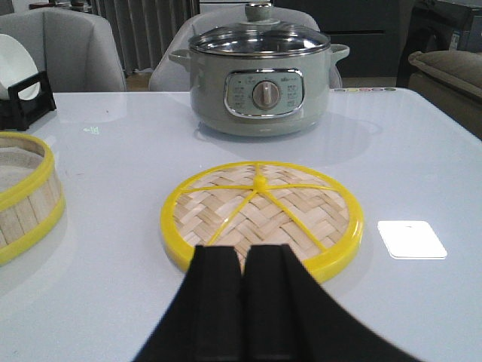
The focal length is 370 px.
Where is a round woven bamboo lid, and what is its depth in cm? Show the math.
Position in the image: (239, 205)
Opposite edges: (162, 209), (361, 228)
Size in the image = √((361 - 162)² + (228 - 209)²) = 200 px
Actual size ≈ 21.2 cm
Distance from the camera = focal length × actual size / size in the image = 370 × 21.2 / 200 = 39.2 cm
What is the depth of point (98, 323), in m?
0.303
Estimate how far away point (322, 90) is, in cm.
60.3
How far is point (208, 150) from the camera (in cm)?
58.8
